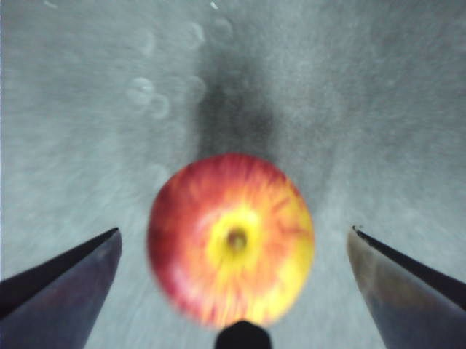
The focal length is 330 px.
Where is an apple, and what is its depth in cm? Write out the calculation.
Position in the image: (230, 232)
Opposite edges: (224, 154), (236, 321)
Size in the image = √((236 - 224)² + (321 - 154)²) = 167 px
Real size ≈ 6.8 cm
Distance from the camera = focal length · real size / size in the image = 330 · 6.8 / 167 = 13.4 cm
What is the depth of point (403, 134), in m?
0.187
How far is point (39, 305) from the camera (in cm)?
8.1
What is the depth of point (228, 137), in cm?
19.4
